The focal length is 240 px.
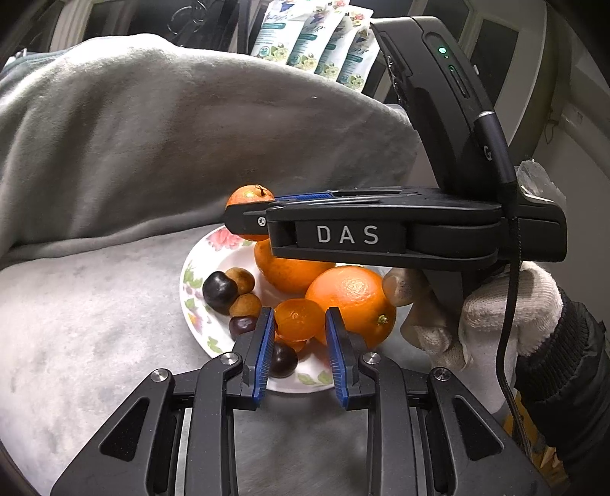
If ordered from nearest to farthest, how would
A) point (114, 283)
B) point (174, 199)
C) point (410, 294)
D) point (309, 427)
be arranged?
point (410, 294), point (309, 427), point (114, 283), point (174, 199)

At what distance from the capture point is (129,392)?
0.365 feet

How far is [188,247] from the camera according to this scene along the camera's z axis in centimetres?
22.9

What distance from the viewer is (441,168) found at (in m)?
0.072

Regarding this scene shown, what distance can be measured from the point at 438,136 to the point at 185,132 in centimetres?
20.2

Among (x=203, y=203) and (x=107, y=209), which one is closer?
(x=107, y=209)

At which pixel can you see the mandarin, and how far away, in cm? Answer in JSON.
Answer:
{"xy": [250, 194], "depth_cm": 15.4}

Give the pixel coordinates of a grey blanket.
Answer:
[95, 305]

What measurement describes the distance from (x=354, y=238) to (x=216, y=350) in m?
0.118

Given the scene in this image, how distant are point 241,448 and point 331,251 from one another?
0.471 ft

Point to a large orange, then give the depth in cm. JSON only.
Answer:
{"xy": [353, 303], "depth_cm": 14.1}

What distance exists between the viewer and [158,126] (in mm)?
155

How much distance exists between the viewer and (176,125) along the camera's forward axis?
0.539ft

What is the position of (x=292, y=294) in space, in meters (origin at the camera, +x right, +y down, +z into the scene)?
(-0.008, 0.039, 0.221)

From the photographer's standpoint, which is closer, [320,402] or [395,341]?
[320,402]

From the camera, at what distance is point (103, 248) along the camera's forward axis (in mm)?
190

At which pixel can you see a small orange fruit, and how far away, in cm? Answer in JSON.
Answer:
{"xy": [296, 319], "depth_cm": 11.4}

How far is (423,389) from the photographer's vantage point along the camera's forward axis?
64 millimetres

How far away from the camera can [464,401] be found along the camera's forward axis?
50 millimetres

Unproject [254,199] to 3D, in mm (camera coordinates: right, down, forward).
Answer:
(-30, -36, 153)

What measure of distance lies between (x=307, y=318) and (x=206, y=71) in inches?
8.37
